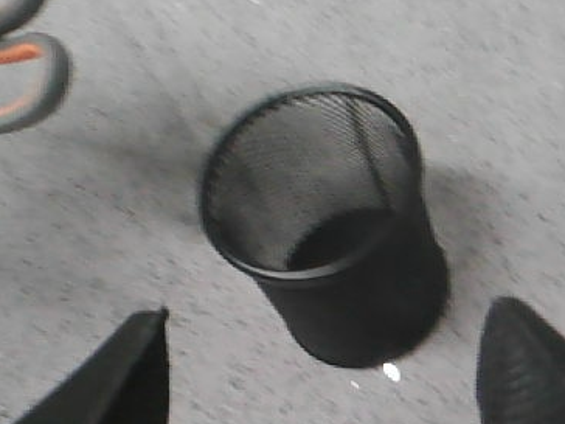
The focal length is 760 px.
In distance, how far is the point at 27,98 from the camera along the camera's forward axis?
26.7 centimetres

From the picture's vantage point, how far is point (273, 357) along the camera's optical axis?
361 millimetres

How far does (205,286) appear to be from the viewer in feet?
1.289

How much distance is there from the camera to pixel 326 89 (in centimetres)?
30.7

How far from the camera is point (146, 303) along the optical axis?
39.9cm

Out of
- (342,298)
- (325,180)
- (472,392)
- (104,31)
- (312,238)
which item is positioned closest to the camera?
(342,298)

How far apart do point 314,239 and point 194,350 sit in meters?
0.078

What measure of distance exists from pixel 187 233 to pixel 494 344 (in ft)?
1.050

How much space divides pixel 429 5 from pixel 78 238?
24.5 centimetres

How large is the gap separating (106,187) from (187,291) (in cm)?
9.4

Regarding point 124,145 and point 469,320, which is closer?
point 469,320

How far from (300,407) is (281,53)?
219mm

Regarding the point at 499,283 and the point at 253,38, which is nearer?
the point at 499,283

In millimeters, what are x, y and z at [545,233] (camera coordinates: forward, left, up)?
(350, -122, -10)

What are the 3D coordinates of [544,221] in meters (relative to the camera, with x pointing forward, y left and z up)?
(0.353, -0.123, -0.004)

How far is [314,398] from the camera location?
0.345 m

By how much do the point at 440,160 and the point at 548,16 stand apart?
11.1 centimetres

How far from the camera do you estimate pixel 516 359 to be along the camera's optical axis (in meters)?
0.095

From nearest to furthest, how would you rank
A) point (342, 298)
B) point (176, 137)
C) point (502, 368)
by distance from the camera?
1. point (502, 368)
2. point (342, 298)
3. point (176, 137)

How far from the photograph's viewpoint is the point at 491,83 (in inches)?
15.88

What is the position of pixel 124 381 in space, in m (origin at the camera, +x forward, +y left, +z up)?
(0.092, 0.018, -0.019)

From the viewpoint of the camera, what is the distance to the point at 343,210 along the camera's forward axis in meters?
0.382

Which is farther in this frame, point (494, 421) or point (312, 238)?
point (312, 238)
